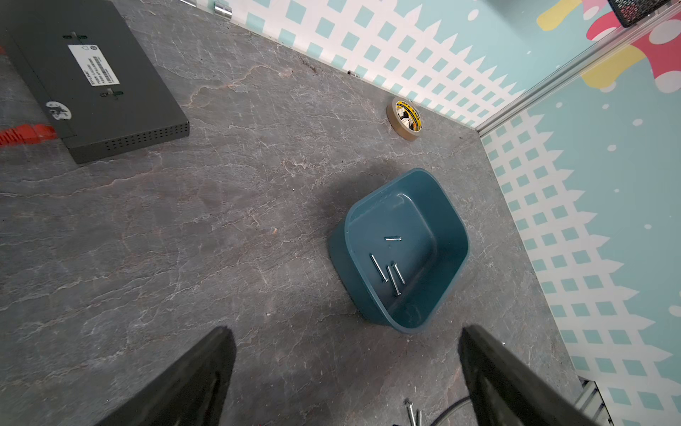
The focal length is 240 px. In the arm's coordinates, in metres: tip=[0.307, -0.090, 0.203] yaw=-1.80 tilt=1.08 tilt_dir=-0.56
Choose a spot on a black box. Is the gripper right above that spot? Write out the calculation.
Black box: pixel (79, 58)
Where the gripper would land: (246, 346)
Gap right in the image ≈ -0.203 m
Gap up in the image ≈ 0.223 m
Image right, in the arm's axes = (cos(yaw), sin(yaw)) = (cos(-1.80), sin(-1.80)) = (-0.227, -0.974)
Image up, in the arm's axes = (-sin(yaw), cos(yaw)) = (0.974, -0.227)
Move = gap right · image right + gap up · image up = -0.203 · (-0.227, -0.974) + 0.223 · (0.974, -0.227) = (0.263, 0.147) m
Target = tip + move = (0.307, -0.090) + (0.263, 0.147) = (0.570, 0.057) m
Length of the move = √(0.263² + 0.147²) = 0.301 m
Lined up (within 0.02 m)? 0.301 ≥ 0.02, so no
